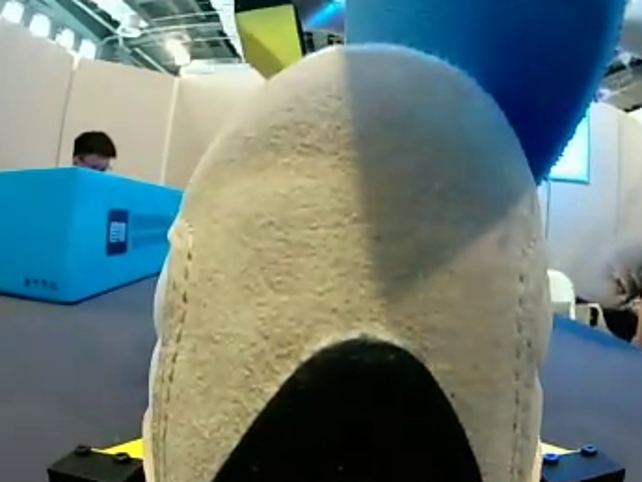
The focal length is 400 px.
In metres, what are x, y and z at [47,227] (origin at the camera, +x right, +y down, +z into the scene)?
(-0.284, -0.021, 0.338)

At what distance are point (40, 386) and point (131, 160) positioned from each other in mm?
2622

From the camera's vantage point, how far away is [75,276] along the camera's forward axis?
35.2 centimetres

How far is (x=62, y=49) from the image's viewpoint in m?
1.825

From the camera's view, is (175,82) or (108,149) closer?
(108,149)

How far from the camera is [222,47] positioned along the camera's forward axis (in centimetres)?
613.3

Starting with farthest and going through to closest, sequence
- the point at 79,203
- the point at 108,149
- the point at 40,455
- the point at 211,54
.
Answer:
the point at 211,54 > the point at 108,149 > the point at 79,203 > the point at 40,455

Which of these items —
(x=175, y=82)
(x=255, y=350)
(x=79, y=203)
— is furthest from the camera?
(x=175, y=82)

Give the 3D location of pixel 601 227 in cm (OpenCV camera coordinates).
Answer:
(170.2, -12.3, 196.0)

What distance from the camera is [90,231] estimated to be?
37.7 cm

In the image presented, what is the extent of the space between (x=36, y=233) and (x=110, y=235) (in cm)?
10.1

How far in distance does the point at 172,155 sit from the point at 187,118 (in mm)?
289

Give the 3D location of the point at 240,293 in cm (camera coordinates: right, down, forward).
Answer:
(-1.1, 0.7, 5.5)

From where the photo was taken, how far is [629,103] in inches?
142.49

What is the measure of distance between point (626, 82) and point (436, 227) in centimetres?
560.2

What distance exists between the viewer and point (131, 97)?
2368 mm

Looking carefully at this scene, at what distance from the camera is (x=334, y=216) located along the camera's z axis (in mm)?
55

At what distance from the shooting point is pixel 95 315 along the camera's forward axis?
32.3cm

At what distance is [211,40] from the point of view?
5980 mm

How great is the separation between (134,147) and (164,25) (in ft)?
14.654

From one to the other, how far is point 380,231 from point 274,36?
10.2cm

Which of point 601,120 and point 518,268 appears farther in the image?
point 601,120

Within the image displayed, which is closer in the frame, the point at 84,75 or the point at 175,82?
the point at 84,75
